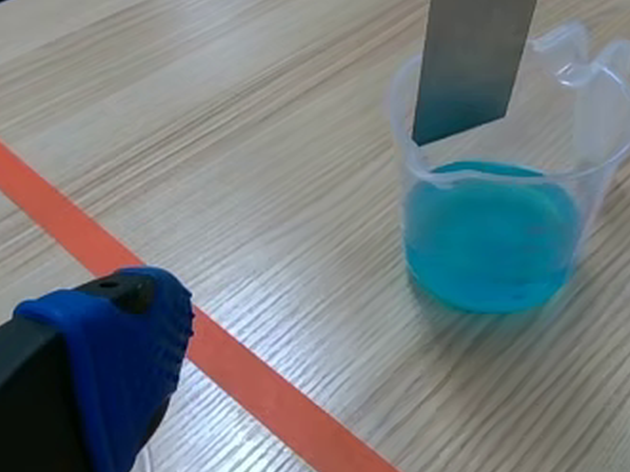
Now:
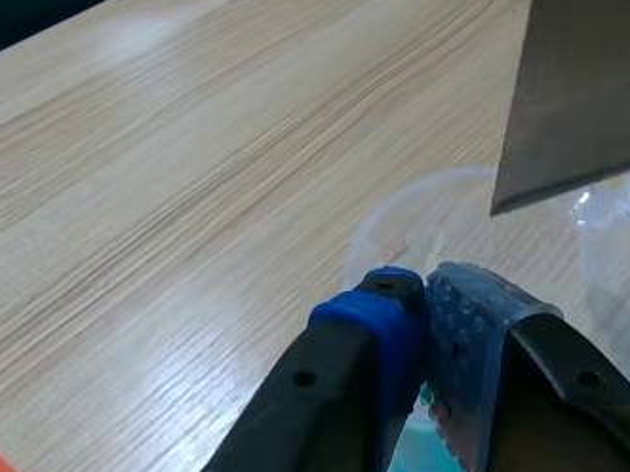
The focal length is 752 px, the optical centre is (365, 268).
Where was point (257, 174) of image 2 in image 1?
[322, 63]
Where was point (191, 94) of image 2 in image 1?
out of view
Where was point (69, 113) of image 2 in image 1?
[168, 8]
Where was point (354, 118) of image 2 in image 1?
[405, 26]
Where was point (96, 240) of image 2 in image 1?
[190, 102]
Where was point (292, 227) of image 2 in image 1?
[347, 103]
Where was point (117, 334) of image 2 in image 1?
[206, 167]
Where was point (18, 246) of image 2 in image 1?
[128, 103]
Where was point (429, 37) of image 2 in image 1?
out of view
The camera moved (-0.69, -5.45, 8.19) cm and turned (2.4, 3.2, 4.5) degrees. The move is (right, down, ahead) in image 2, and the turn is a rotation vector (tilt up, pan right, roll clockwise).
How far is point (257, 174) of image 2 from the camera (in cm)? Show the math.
In image 1: (322, 63)
Lens distortion: small
Without the rotation = (322, 63) rotated by (-2.4, -3.2, -4.5) degrees = (266, 101)
Shift in y = 101 - 174 = -73 px
Pixels from centre = 101 - 268 = -167 px
Depth = (focal length * move down - pixels from centre * move ahead) / shift = (752 * (-5.45) - (-167) * 8.19) / (-73) = (-4098.4 - (-1367.73)) / (-73) = -2730.67 / (-73) = 37.4 cm
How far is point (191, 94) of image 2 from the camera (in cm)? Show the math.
In image 1: out of view, so can't triangulate
Depth by eye ≈ 42.3 cm
